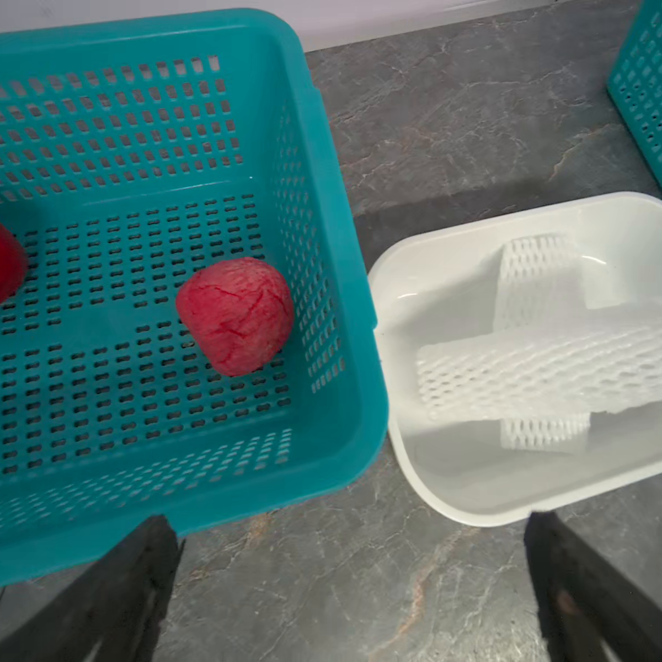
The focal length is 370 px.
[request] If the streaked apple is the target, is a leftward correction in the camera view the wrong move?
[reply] no
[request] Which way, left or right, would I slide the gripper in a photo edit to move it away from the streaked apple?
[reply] right
